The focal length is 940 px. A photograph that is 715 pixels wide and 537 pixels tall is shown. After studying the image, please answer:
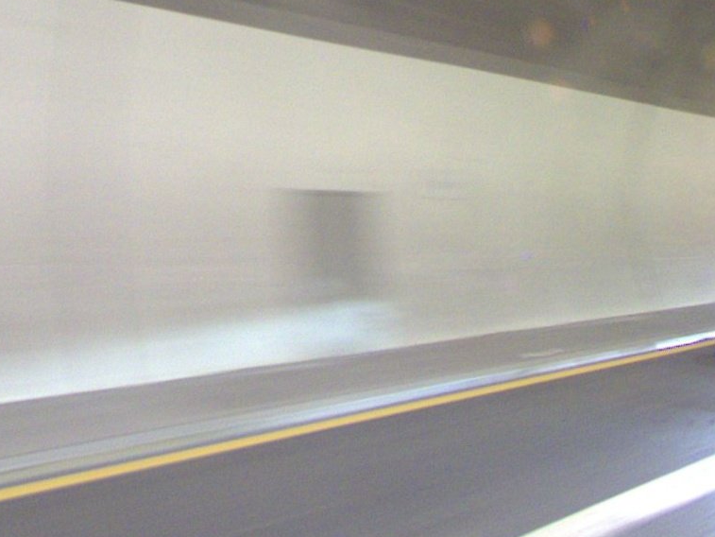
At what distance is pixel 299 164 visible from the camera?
917 cm

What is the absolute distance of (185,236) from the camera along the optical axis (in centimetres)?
799

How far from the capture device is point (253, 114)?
8.59 metres

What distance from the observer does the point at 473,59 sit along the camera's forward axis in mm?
11042

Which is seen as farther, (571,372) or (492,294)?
(492,294)

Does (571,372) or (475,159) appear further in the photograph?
(475,159)

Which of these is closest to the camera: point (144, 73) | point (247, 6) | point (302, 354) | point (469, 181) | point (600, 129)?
point (144, 73)

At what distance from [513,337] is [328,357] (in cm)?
286

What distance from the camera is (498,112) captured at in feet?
38.7

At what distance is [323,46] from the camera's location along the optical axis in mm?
9089

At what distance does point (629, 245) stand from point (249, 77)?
7.96 m

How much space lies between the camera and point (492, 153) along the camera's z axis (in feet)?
38.8

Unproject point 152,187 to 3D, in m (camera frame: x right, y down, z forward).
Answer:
(-1.72, -0.64, 7.71)

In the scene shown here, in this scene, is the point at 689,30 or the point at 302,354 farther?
the point at 689,30

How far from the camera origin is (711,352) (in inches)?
440

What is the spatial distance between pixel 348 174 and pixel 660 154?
748 cm

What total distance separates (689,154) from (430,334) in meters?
7.70

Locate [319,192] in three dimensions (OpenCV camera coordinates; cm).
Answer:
(-39, -72, 938)

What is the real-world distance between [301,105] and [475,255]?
132 inches

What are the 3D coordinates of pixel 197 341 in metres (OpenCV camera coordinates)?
(-1.36, 0.60, 7.91)

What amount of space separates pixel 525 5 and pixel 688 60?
186 inches

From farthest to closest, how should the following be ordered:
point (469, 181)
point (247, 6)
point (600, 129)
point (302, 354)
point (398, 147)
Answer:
point (600, 129) > point (469, 181) > point (398, 147) > point (302, 354) > point (247, 6)

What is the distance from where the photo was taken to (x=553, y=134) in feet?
42.3
